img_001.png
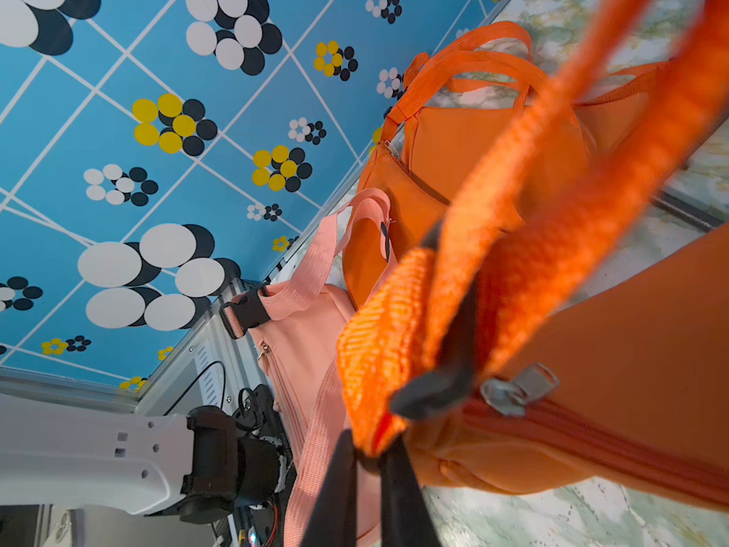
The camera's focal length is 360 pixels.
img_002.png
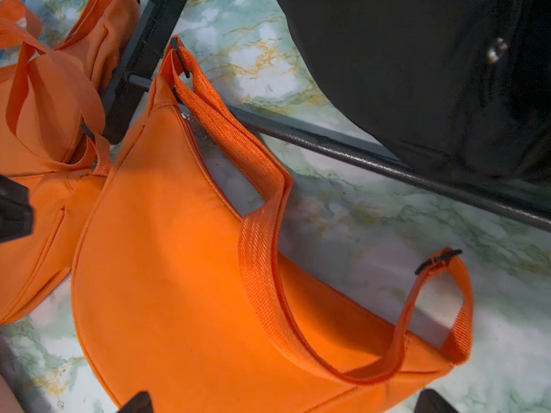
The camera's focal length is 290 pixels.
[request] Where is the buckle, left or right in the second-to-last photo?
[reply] left
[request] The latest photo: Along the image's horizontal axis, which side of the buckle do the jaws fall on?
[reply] left
